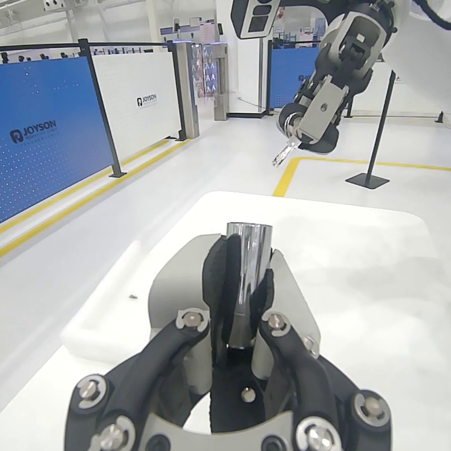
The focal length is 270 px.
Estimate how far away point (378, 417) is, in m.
0.069
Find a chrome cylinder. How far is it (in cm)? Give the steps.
Location: (246, 248)
Opposite edges: (249, 222), (249, 345)
Apparent span = 345 - 222 = 123 px
Actual span ≈ 4.9 cm
Distance from the camera = focal length * actual span / apparent span = 270 * 4.9 / 123 = 10.8 cm
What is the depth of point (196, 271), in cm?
9.2
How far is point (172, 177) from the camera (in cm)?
275.9
